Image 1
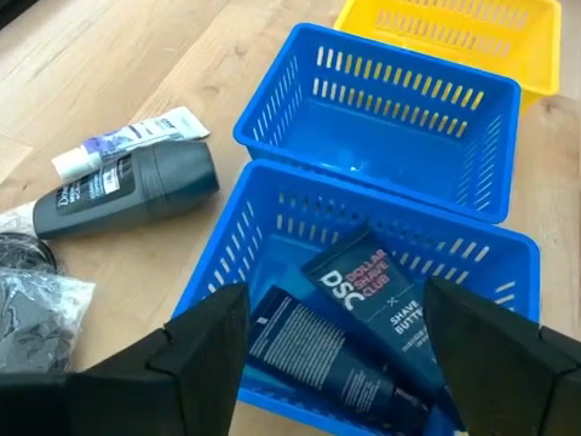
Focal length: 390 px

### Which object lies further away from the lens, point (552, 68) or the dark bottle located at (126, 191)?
point (552, 68)

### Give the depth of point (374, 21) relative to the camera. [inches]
approx. 13.7 inches

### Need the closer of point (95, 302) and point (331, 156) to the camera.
point (95, 302)

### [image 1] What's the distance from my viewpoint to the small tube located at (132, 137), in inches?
approx. 10.5 inches

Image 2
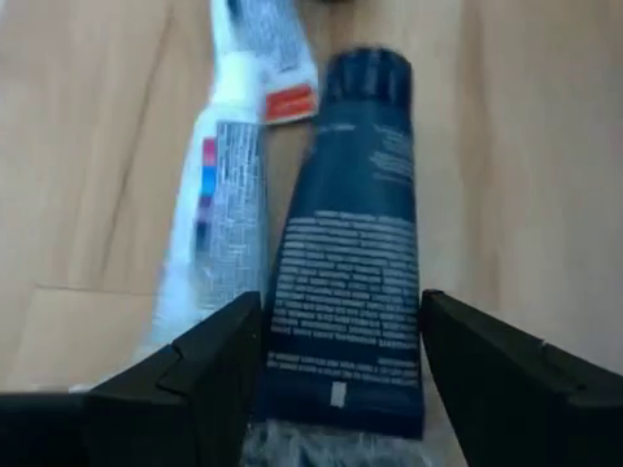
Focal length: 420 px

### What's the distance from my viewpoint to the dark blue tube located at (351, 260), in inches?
approx. 4.0 inches

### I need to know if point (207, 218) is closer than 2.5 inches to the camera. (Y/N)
N

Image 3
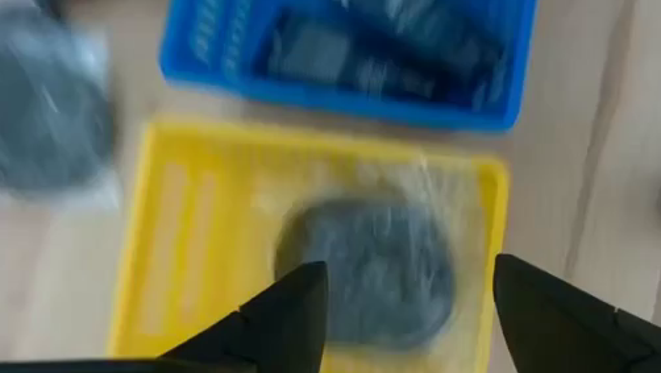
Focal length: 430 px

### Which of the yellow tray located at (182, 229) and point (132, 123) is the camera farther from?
point (132, 123)

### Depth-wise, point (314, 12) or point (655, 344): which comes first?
point (655, 344)

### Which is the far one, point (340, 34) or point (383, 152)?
point (340, 34)

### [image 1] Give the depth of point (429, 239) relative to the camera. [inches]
approx. 8.2 inches

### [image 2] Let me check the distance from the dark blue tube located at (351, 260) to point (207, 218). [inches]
approx. 1.6 inches

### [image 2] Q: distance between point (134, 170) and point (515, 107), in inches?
approx. 5.0 inches

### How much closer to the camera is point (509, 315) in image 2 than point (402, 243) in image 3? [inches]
2.5 inches

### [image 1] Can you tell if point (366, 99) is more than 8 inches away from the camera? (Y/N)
Y

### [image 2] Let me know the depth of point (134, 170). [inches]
approx. 5.3 inches

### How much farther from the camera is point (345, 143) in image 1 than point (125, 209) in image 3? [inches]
1.6 inches

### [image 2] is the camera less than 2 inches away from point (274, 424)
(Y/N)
N

